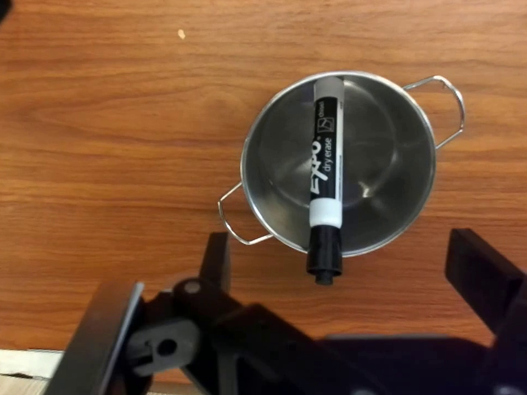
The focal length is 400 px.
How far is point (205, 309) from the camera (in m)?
0.106
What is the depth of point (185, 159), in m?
0.274
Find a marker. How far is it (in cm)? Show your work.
Position in the image: (327, 148)
Edge pixels: (323, 284), (331, 76)
Apparent span = √((331 - 323)² + (284 - 76)²) = 208 px
Real span ≈ 10.3 cm
Depth = focal length · real span / apparent span = 400 · 10.3 / 208 = 19.8 cm
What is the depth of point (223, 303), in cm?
10.8
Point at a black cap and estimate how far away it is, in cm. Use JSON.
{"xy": [325, 249], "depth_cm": 19.1}
